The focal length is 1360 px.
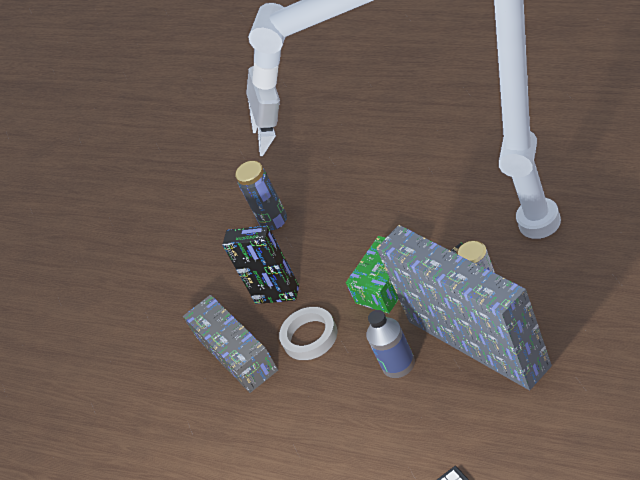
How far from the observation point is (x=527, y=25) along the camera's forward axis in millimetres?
2924

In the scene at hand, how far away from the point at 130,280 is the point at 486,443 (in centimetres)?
89.6

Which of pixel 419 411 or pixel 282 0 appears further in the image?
pixel 282 0

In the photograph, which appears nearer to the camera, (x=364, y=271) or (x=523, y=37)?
(x=523, y=37)

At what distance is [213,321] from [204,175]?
50.1 centimetres

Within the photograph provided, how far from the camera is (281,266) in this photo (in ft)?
8.36

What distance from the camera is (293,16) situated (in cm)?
228.3

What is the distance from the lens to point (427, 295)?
91.19 inches

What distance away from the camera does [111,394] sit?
8.515 feet

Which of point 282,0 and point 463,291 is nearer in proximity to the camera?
point 463,291

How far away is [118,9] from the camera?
349.2cm

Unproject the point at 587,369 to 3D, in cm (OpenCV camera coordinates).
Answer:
(44.8, 21.7, 227.9)

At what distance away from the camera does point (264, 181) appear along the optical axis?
2.67 meters

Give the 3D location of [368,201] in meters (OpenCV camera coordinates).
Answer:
(0.097, -0.077, 2.720)

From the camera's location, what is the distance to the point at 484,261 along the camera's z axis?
2.35 meters

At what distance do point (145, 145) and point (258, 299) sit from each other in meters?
0.63

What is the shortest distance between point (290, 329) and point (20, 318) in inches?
24.98
